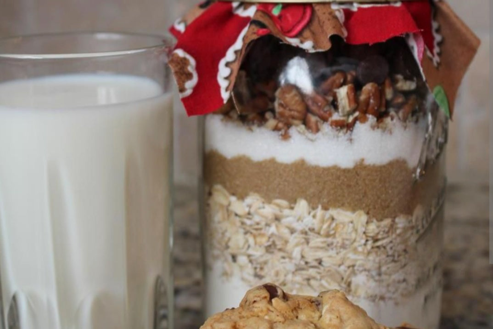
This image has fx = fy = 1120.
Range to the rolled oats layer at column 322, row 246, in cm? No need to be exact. 44 cm
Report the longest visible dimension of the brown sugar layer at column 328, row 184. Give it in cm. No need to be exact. 9 cm
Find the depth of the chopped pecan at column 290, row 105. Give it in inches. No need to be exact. 17 in
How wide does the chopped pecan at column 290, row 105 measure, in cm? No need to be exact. 1 cm
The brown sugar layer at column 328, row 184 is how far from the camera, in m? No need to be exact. 0.44 m
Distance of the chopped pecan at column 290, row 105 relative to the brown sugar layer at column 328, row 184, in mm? 35 mm
